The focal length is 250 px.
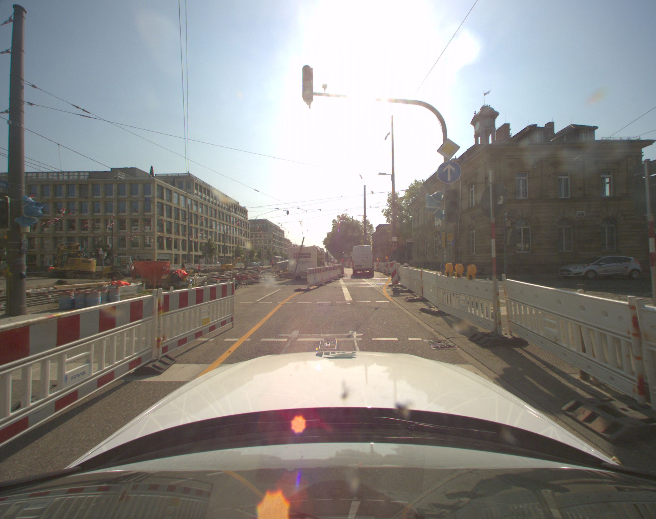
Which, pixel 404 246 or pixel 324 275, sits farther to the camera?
pixel 404 246

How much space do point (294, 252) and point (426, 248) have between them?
22.7 meters

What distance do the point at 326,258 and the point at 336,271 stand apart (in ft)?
25.3

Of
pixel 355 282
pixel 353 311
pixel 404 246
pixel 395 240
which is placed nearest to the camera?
pixel 353 311

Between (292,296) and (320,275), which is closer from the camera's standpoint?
(292,296)

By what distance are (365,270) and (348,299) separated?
13.9 m

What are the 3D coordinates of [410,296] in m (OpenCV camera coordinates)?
(2.78, 1.34, 8.74)

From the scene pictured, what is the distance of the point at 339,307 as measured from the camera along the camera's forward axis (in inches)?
301

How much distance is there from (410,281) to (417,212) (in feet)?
100

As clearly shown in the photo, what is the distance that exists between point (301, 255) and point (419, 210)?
85.2 feet

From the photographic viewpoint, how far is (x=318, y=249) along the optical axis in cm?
1826

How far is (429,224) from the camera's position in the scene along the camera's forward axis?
31.8m

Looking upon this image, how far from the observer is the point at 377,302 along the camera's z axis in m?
8.48

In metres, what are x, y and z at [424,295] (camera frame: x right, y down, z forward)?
(3.12, 1.26, 8.36)

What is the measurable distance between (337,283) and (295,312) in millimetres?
8307

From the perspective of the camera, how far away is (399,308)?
7433 millimetres

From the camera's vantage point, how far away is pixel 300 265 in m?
17.4

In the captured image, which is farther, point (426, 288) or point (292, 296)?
point (292, 296)

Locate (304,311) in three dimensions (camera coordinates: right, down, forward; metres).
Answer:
(-0.81, 1.53, 7.12)

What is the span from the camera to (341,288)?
12599mm

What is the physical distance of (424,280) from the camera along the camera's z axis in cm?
834

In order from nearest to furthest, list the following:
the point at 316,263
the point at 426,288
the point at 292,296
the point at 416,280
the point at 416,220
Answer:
the point at 426,288 < the point at 416,280 < the point at 292,296 < the point at 316,263 < the point at 416,220

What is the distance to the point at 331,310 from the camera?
24.2 feet
